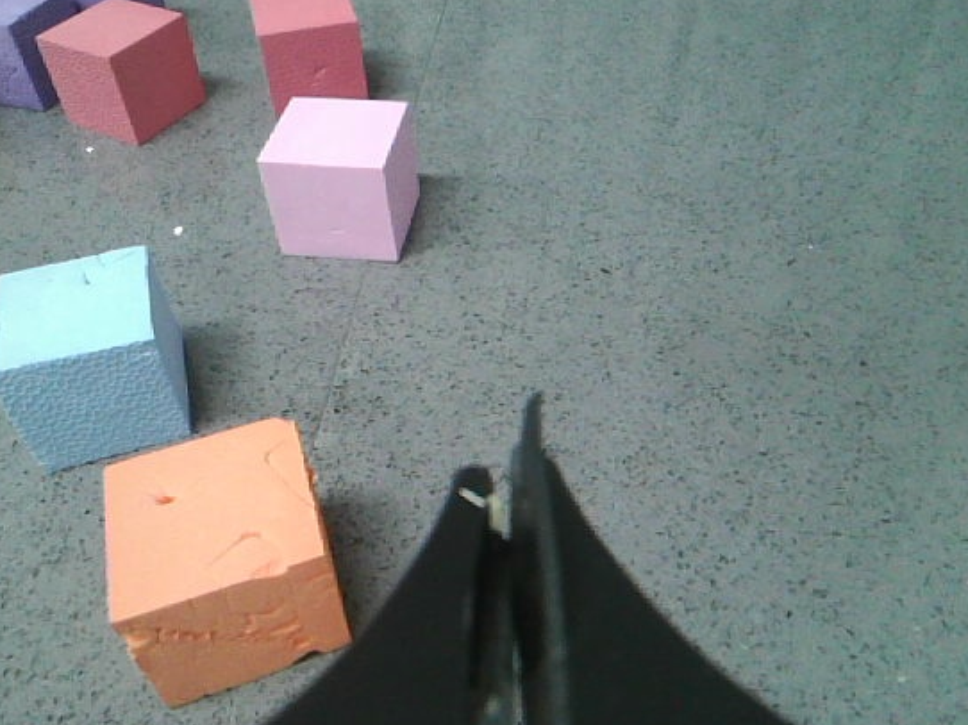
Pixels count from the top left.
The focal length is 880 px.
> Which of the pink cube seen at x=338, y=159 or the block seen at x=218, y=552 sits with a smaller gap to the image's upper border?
the pink cube
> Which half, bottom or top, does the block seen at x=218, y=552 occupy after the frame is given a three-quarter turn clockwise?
bottom
